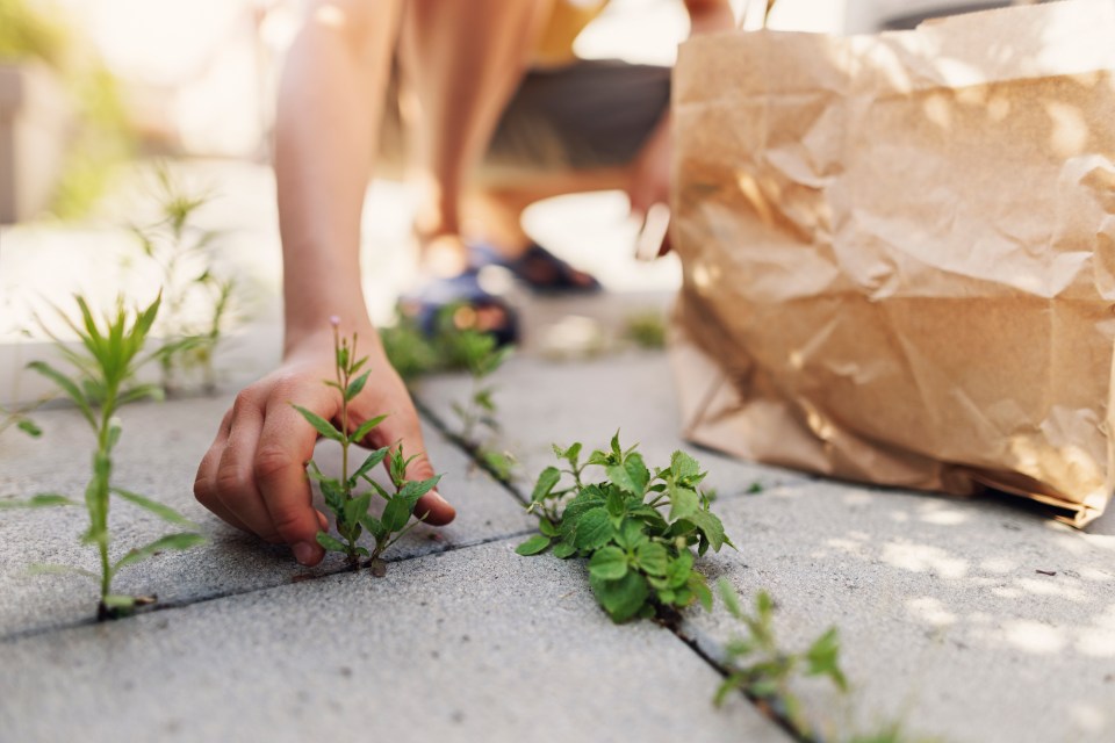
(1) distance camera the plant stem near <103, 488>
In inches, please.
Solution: approximately 17.0 in
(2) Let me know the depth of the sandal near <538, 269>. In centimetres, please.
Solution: approximately 115.3 cm
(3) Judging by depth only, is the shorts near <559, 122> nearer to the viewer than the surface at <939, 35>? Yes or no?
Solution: no
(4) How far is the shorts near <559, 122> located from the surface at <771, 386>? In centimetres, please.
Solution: approximately 56.9 cm
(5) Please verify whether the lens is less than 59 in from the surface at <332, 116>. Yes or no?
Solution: yes
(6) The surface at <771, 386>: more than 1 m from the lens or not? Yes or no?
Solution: no
